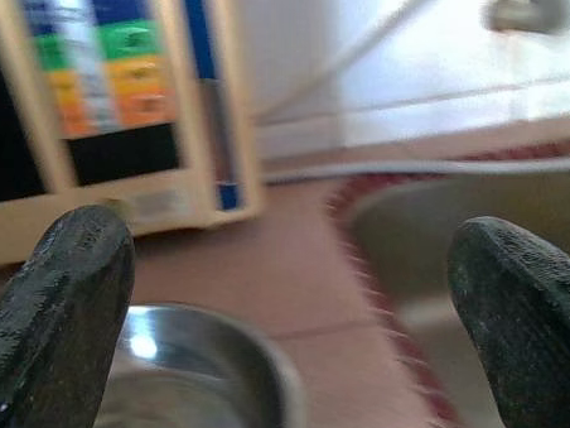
Point (216, 361) nearer to the lens than point (73, 193)? Yes or no? Yes
Tell me the distance from the viewpoint to point (334, 426). 222 mm
From this vantage point, how far off is the steel bowl at pixel (193, 423)? 226 mm
I'd like the distance from the camera to point (151, 85). 302 mm
At what distance from the camera does point (294, 96) appear? 492 mm
Tell me the distance from the camera to point (469, 136). 517 mm
